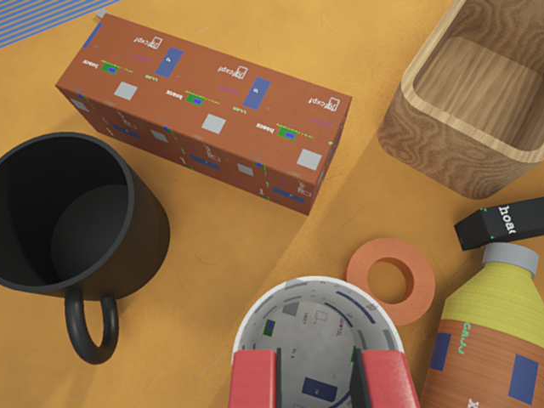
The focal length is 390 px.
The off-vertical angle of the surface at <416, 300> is 90 deg.
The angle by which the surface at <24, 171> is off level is 90 deg.
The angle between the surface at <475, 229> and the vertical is 0 deg.
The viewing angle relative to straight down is 19 deg.
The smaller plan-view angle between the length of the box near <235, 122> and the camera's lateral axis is 23 deg.
